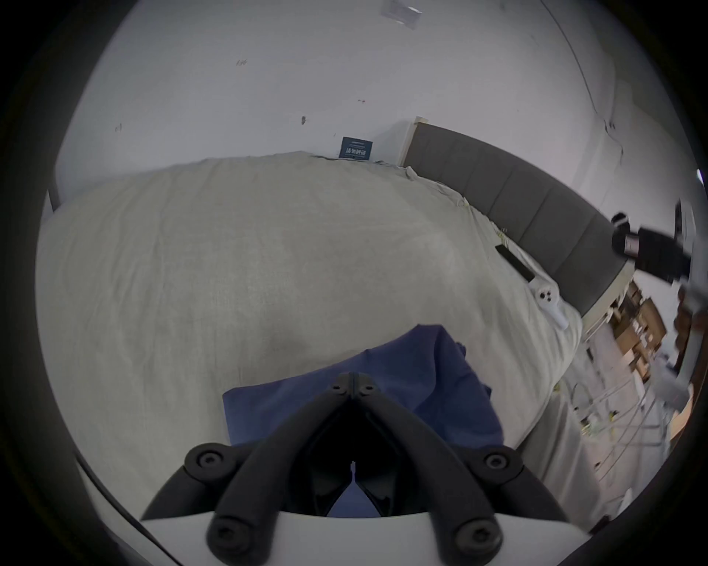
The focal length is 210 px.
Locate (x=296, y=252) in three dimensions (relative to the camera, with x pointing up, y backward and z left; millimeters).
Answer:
(49, -321, 92)

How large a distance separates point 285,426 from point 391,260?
1.074 feet

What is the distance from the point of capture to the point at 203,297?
0.724 feet

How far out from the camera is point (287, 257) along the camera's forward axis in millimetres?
308

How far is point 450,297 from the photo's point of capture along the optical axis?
13.06 inches

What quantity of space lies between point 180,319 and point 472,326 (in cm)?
40.9

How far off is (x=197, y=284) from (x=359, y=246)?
0.268m

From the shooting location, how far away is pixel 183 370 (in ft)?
0.508

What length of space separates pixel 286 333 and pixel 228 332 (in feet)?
0.220

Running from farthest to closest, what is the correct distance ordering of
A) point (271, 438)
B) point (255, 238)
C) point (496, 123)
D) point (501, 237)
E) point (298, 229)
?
point (496, 123)
point (501, 237)
point (298, 229)
point (255, 238)
point (271, 438)

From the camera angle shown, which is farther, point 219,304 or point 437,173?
point 437,173

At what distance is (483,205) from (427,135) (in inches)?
19.95

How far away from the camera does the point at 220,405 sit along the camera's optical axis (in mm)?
147

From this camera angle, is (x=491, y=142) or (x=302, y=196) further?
(x=491, y=142)

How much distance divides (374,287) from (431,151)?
2.960 ft

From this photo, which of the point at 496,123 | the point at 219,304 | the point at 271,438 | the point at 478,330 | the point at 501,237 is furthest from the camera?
the point at 496,123

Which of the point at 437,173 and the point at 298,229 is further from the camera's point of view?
the point at 437,173

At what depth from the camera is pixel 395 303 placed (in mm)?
294

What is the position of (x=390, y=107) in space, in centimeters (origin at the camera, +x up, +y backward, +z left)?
(96.0, -86.2, -19.6)

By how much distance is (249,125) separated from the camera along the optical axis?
2.295 ft

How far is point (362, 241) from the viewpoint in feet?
1.254

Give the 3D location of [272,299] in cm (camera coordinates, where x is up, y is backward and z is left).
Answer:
(-2.0, -25.0, 10.3)

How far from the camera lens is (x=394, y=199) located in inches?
22.66
